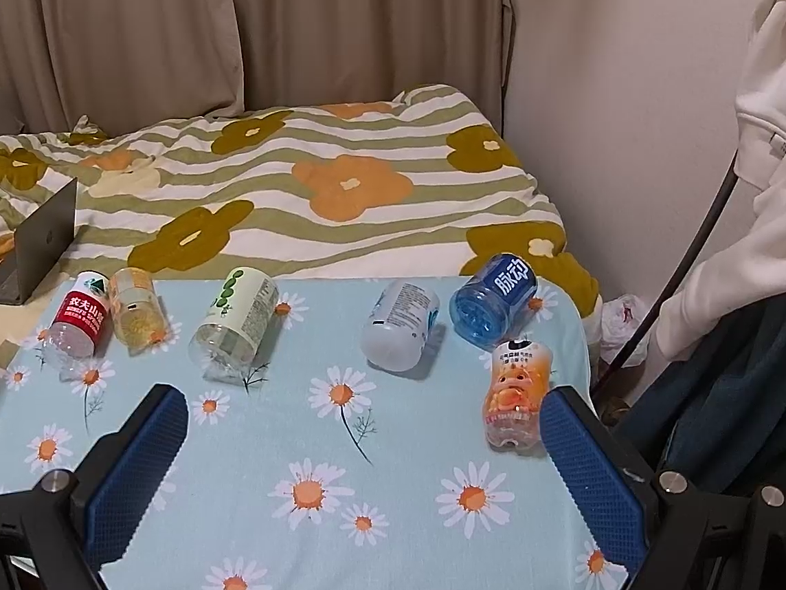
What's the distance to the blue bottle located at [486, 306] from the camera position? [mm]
Maybe 389 mm.
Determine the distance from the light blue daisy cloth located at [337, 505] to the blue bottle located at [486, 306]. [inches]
8.9 in
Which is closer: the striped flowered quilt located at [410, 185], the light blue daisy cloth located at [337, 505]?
The light blue daisy cloth.
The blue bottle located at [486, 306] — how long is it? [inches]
4.1 in.
